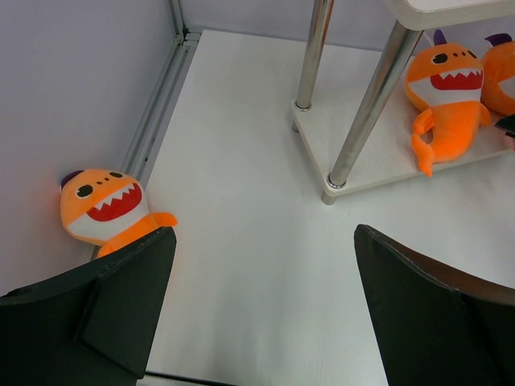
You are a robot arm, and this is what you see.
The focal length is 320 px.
### Would a sideways shift to the camera's left take the gripper toward or away from the toy?
[1] away from [2] toward
2

### Should an alarm that triggers when the toy is left of the gripper in the camera view stay silent?
[1] yes [2] no
2

